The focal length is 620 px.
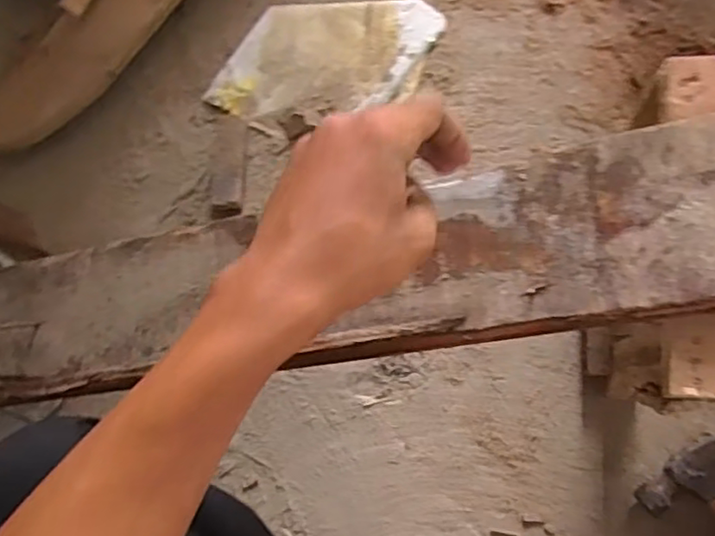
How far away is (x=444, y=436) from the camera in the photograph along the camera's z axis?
0.609m

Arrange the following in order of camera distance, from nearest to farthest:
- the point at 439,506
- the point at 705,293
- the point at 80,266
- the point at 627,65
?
the point at 705,293 < the point at 80,266 < the point at 439,506 < the point at 627,65

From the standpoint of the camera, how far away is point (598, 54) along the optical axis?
0.672m

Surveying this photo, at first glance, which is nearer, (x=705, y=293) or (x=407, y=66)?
(x=705, y=293)

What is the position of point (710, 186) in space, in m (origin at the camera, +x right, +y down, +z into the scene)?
(0.217, -0.048, 0.388)

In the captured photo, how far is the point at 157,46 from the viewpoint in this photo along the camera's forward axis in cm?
75.6

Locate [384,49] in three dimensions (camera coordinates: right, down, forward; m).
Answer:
(0.031, -0.226, 0.711)

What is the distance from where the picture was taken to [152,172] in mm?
730

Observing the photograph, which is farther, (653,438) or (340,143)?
(653,438)

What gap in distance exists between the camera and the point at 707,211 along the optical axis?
384 mm

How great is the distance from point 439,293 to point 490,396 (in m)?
0.228

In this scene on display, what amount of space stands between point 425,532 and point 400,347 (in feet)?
0.884

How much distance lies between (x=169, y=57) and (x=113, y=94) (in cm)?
7.9

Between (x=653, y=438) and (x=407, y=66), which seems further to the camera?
(x=407, y=66)

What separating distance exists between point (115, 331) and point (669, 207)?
0.420 meters

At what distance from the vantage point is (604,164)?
0.412 m

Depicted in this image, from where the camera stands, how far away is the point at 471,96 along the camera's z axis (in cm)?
69.2

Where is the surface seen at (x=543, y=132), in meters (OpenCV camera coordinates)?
(0.192, -0.133, 0.662)

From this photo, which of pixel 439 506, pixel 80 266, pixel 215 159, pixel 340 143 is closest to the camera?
pixel 340 143

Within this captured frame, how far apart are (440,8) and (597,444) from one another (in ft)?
1.597

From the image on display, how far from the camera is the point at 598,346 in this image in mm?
569

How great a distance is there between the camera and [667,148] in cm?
40.0

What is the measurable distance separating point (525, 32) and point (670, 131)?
13.10 inches
